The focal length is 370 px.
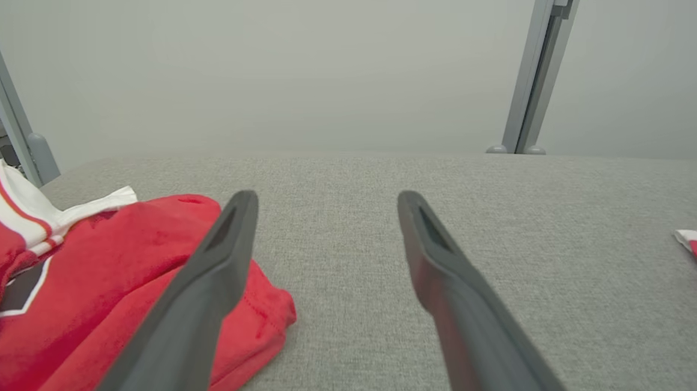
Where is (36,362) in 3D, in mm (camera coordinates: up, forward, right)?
(-75, 157, -138)

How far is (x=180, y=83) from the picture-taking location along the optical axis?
0.66 m

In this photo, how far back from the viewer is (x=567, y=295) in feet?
0.73

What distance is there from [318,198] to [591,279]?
203 mm

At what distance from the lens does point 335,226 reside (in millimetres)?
282

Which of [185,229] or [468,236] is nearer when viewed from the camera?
[185,229]

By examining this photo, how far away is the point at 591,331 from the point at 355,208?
174 mm

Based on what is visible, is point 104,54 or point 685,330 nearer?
point 685,330

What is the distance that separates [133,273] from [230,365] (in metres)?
0.07

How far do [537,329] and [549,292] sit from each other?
31mm

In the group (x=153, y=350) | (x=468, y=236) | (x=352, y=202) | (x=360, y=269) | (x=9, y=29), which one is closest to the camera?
(x=153, y=350)

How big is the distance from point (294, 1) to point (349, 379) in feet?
1.86

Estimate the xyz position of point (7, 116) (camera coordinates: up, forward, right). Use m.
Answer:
(0.167, 0.728, -0.722)

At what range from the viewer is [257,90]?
0.66 metres

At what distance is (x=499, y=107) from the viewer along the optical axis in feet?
2.13

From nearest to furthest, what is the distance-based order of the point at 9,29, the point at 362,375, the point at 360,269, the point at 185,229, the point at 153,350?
1. the point at 153,350
2. the point at 362,375
3. the point at 185,229
4. the point at 360,269
5. the point at 9,29

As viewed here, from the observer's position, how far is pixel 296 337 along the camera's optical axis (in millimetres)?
203

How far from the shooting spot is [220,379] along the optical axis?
17.2cm

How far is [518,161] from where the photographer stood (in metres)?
0.39

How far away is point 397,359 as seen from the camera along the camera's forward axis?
0.19m

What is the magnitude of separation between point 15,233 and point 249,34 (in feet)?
1.67

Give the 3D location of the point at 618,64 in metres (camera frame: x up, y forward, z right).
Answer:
(0.217, 0.597, 0.448)

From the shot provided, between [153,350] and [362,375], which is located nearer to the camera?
[153,350]
